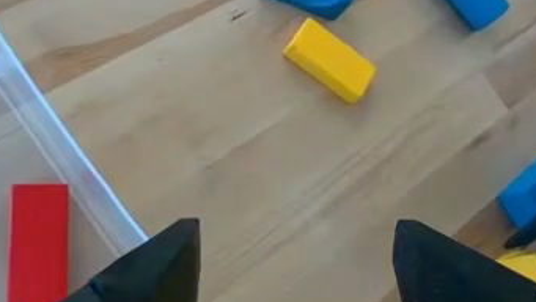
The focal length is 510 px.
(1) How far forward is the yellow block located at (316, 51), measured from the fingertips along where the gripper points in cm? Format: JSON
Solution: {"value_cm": 25.7}
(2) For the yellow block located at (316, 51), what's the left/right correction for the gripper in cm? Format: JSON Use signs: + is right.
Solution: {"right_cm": 2.8}
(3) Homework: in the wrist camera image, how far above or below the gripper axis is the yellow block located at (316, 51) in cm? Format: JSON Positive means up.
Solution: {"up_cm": 0.5}
